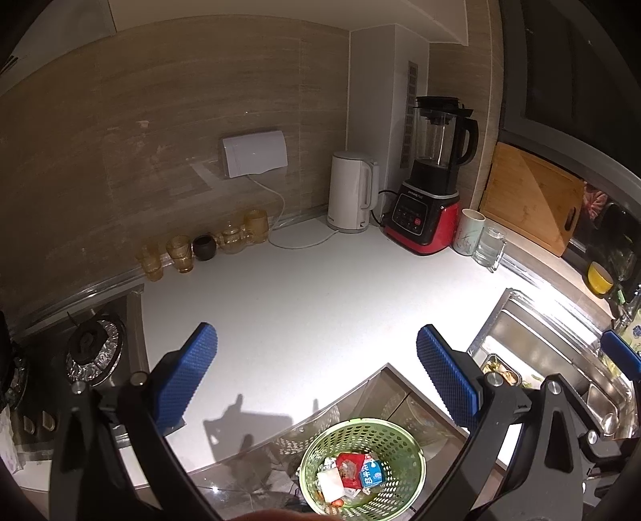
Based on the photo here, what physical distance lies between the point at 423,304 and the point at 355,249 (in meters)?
0.275

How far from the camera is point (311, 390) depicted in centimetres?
38.0

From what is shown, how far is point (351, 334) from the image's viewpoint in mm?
483

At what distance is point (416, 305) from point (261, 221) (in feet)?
1.652

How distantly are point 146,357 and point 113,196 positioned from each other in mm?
421

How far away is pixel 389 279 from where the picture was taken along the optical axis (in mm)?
626

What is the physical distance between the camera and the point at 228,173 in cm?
61.6

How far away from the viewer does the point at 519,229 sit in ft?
2.212

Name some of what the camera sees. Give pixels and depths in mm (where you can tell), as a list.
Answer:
- glass (490, 249)
- green perforated basket (405, 441): 422 mm
- mug (470, 233): 672 mm
- red packet (349, 470): 490 mm
- cutting board (533, 200)
- back wall stand amber glasses (180, 253)

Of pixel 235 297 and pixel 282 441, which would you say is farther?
pixel 235 297

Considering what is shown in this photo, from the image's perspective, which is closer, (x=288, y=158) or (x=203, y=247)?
(x=203, y=247)

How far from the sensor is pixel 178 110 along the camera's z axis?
18.72 inches

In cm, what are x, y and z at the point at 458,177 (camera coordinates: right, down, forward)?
(49.7, -28.8, 72.0)

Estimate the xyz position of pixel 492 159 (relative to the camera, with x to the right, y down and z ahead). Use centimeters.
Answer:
(65.7, -37.5, 68.5)

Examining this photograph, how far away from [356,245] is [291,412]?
535 mm

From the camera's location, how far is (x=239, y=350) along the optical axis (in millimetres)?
443

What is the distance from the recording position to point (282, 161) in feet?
2.269

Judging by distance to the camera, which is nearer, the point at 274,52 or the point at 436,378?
the point at 436,378
